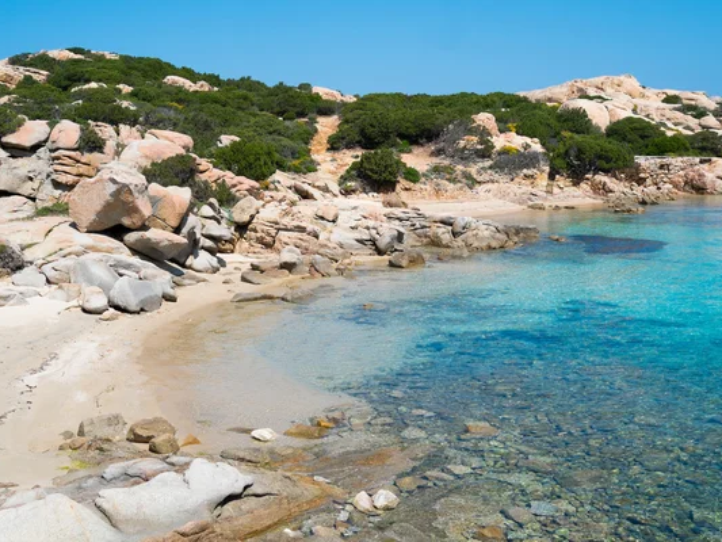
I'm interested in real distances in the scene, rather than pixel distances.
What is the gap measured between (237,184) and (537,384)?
17.5 m

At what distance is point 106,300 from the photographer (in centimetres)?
1391

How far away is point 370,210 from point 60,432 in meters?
20.5

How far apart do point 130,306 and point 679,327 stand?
11.7m

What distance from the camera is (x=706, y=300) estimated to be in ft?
57.3

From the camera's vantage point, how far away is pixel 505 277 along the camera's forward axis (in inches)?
814

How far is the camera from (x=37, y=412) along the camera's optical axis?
8889 millimetres

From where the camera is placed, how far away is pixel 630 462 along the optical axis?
8092mm

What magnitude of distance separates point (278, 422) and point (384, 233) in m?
16.0

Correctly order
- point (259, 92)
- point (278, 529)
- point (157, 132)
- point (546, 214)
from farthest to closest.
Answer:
point (259, 92)
point (546, 214)
point (157, 132)
point (278, 529)

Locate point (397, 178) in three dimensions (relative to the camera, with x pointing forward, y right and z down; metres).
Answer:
(38.83, 2.08, -5.28)

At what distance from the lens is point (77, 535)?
17.6 feet

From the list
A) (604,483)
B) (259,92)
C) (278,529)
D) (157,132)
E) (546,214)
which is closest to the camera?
(278,529)

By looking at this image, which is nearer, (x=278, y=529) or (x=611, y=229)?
(x=278, y=529)

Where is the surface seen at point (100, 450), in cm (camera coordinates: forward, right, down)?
(773, -297, 205)

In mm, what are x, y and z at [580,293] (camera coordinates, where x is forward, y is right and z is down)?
(18424, 5887, 600)

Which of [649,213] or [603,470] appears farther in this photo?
[649,213]

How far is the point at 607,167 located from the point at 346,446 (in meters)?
45.3

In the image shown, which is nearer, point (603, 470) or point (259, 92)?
point (603, 470)

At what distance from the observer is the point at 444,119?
4776 cm

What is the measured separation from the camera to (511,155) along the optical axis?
45.4 metres

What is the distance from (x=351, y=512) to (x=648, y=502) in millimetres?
3121

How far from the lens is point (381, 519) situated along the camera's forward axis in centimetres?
674
